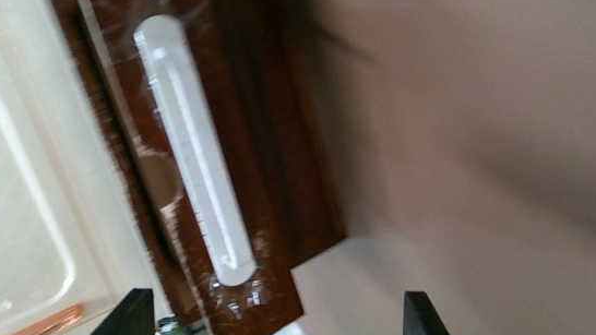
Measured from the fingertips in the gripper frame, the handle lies 2.7 in left, 0.6 in up and 5.9 in forward.
